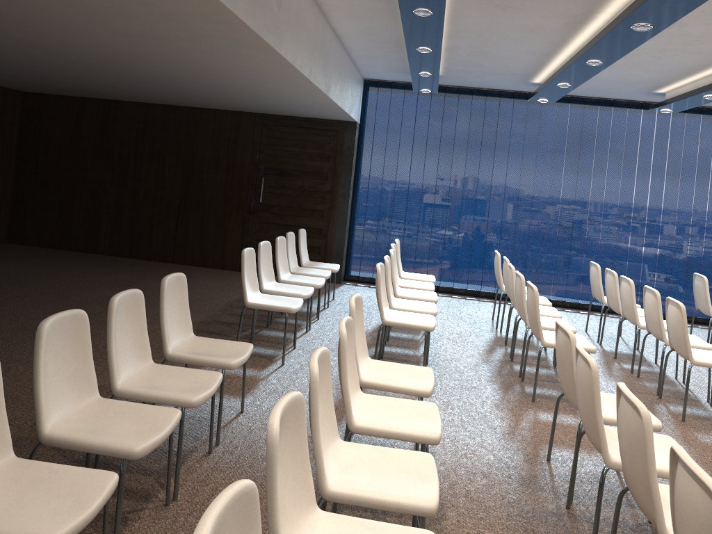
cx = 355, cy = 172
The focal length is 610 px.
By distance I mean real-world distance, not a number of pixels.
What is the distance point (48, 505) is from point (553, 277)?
26.4 ft

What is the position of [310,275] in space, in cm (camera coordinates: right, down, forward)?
(-52, 117, 694)

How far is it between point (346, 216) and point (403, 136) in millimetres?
1499

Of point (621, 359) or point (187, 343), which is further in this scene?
point (621, 359)

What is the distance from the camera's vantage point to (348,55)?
7.70 m

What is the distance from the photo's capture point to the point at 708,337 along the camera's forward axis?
22.8ft

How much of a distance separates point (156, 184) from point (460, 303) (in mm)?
4973

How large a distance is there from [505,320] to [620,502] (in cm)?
524

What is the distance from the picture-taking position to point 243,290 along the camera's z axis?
5.17m

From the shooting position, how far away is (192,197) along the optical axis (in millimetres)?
9465

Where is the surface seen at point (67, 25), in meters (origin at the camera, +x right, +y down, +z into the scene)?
(-1.99, -1.02, 4.20)

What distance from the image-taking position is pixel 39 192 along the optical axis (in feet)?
32.0

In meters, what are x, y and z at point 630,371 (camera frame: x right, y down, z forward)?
(2.67, 1.93, 5.91)

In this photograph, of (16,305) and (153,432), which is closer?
(153,432)

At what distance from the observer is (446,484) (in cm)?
332

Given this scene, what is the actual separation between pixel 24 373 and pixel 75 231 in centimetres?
577

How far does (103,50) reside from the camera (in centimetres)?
508

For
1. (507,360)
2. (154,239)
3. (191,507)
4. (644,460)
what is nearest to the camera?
(644,460)

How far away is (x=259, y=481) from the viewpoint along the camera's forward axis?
316 centimetres

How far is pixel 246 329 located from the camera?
239 inches

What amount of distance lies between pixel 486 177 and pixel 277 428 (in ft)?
25.5

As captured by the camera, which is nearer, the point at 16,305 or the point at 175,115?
the point at 16,305

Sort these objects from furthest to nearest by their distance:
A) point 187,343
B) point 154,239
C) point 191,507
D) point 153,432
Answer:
point 154,239, point 187,343, point 191,507, point 153,432
